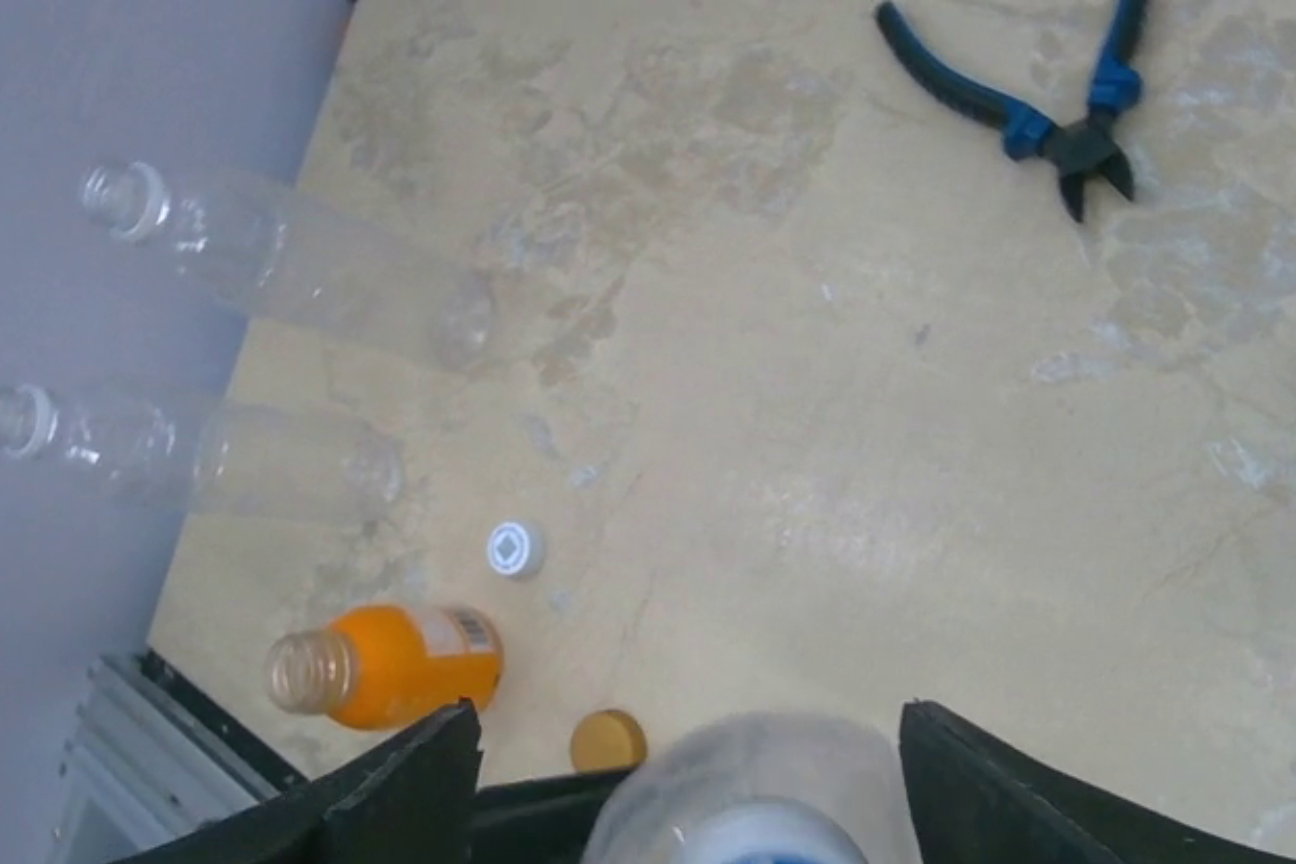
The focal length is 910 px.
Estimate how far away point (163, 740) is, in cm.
63.9
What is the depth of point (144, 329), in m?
0.616
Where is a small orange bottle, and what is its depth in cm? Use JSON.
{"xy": [396, 661], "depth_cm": 44.2}
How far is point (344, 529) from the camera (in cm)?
57.7
